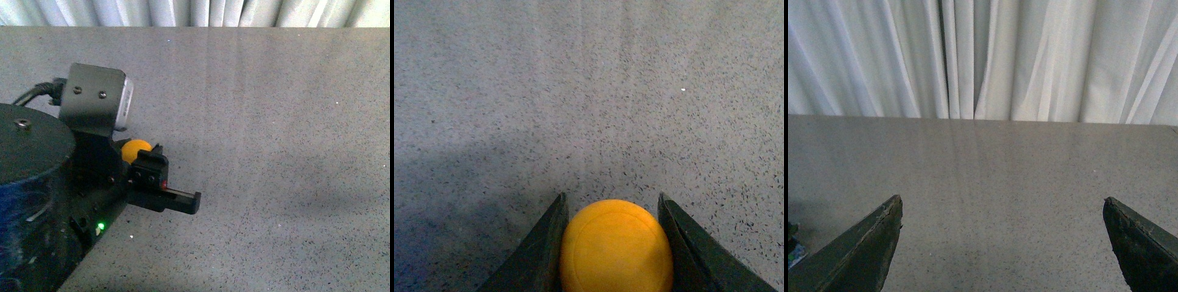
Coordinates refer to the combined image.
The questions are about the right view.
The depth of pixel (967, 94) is 64.5 centimeters.
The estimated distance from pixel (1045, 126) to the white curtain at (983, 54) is 24.4 centimeters.
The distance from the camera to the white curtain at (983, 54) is 58.6 centimeters.
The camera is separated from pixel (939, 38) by 57.9 centimeters.
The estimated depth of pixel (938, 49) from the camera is 59.0 centimeters.
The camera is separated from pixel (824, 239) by 35.6 centimeters.
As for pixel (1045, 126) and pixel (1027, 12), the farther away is pixel (1045, 126).
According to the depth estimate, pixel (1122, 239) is 8.6 centimeters from the camera.
